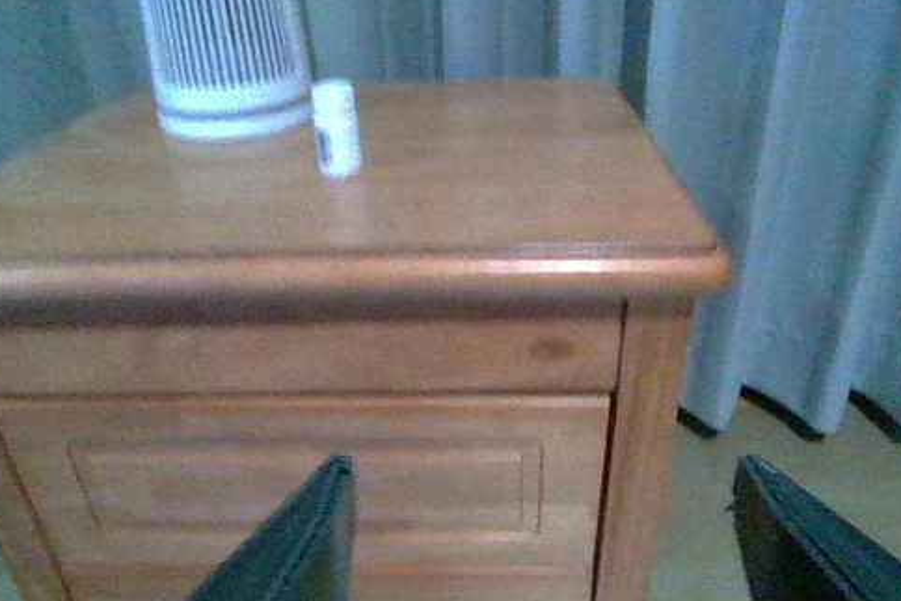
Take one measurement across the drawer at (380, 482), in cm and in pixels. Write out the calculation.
Real size ≈ 38.2 cm
Endpoints: (23, 482), (600, 482)
Size in pixels = 600 − 23 = 577 px
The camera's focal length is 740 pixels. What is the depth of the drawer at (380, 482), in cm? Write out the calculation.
Depth = focal length × real size ÷ size in pixels = 740 × 38.2 ÷ 577 = 49.0 cm
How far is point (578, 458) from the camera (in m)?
0.47
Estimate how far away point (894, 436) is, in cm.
97.9
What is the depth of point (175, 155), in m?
0.57
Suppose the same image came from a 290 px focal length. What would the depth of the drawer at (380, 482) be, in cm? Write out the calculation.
Depth = focal length × real size ÷ size in pixels = 290 × 38.2 ÷ 577 = 19.2 cm
